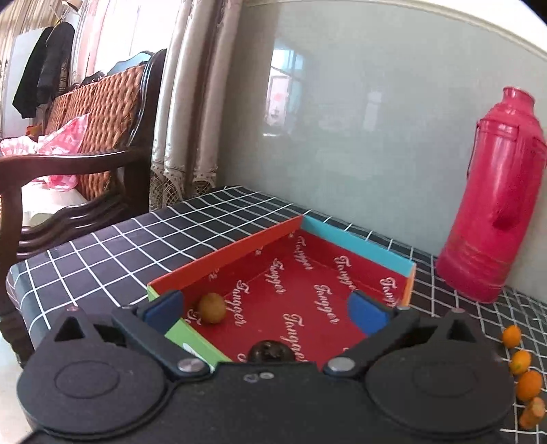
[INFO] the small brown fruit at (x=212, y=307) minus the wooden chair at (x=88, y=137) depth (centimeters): -52.7
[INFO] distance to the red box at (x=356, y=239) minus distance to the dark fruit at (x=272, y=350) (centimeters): 12.6
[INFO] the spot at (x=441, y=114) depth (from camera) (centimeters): 37.4
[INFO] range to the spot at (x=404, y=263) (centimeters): 26.9
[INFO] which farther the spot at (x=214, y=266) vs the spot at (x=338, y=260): spot at (x=338, y=260)
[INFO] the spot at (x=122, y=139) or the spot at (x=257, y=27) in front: spot at (x=257, y=27)
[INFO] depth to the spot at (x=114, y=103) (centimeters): 65.0
